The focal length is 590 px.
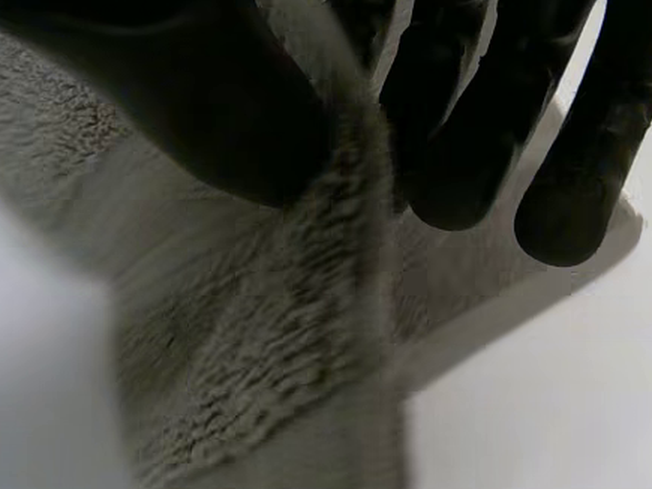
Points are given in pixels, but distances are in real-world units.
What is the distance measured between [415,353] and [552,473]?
79 millimetres

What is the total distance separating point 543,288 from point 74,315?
0.653ft

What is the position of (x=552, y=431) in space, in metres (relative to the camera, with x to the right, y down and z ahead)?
(0.097, 0.080, 0.244)

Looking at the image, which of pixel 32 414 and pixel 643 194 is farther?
pixel 643 194

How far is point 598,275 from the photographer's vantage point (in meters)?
0.30

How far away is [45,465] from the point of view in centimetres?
17.5

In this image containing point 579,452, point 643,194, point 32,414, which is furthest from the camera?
point 643,194

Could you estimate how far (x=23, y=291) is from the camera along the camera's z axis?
186 mm

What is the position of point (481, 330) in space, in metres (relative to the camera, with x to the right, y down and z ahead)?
(0.067, 0.037, 0.247)

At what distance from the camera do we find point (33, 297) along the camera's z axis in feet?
0.61

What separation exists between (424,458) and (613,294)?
0.15 meters

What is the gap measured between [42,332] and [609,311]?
25.3 centimetres

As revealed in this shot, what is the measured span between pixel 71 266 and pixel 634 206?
0.985 ft

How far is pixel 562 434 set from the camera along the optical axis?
246mm

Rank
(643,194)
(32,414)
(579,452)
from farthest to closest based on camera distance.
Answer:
(643,194) → (579,452) → (32,414)

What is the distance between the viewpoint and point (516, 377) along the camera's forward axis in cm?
24.6

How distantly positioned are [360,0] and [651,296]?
10.04 inches

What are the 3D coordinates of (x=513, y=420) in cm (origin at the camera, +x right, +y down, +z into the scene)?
(7.8, 7.3, 23.6)

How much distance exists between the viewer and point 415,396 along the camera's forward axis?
22.2cm

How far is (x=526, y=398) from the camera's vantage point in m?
0.24

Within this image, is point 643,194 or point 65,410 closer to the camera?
point 65,410

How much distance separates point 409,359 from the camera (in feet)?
0.75
